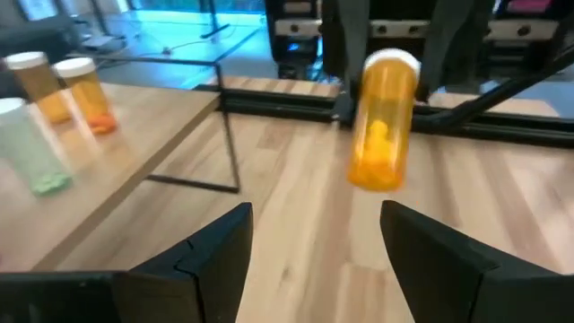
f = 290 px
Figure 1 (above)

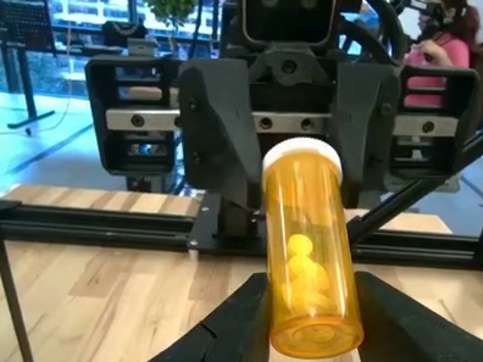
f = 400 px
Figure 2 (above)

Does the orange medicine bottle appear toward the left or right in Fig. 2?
right
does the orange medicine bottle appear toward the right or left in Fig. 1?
right
